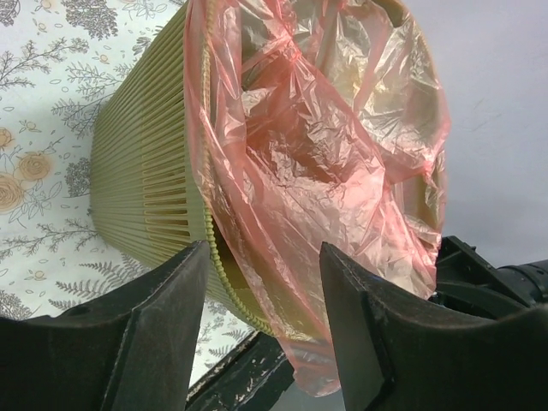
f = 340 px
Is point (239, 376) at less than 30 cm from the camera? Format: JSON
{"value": false}
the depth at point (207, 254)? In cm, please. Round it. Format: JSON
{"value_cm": 15}
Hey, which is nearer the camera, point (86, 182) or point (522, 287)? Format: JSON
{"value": "point (522, 287)"}
